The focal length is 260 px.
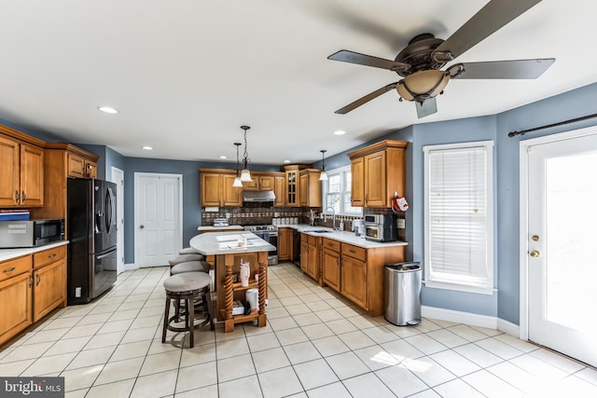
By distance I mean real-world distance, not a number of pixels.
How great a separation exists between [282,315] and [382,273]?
1368 millimetres

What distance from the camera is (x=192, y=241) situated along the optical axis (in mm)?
3508

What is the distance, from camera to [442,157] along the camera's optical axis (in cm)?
317

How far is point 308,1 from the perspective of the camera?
4.21 ft

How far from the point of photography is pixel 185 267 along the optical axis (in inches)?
120

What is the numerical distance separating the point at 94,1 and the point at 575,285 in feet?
13.3

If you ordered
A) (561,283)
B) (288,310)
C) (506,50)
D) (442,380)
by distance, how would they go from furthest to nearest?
(288,310) → (561,283) → (442,380) → (506,50)

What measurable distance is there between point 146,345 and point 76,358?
0.56m

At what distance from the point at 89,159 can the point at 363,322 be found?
15.2 ft

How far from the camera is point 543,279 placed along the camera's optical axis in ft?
8.30

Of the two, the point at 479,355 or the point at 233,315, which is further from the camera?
the point at 233,315

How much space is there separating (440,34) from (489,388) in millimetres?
2524

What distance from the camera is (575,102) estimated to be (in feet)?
7.55

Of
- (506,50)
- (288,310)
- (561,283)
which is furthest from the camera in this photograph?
(288,310)

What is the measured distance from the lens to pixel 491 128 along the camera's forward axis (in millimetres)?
2967

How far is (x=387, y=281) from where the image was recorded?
10.2 ft

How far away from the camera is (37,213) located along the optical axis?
3.46 m

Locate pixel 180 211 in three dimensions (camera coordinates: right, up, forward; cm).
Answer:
(-264, -27, 580)

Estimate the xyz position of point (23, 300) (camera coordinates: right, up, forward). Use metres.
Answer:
(-2.89, -1.07, 2.73)

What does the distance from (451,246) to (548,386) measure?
1434mm

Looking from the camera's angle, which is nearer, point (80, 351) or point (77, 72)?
point (77, 72)

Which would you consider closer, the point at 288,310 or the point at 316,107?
the point at 316,107

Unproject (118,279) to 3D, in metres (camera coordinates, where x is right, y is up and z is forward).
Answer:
(-3.34, -1.48, 4.80)
